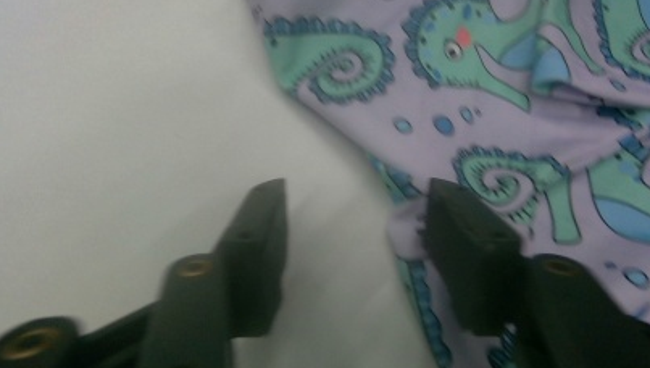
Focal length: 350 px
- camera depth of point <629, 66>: 6 in
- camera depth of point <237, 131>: 5 in
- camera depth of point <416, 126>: 5 in
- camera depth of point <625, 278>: 4 in
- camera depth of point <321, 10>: 5 in
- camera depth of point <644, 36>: 6 in
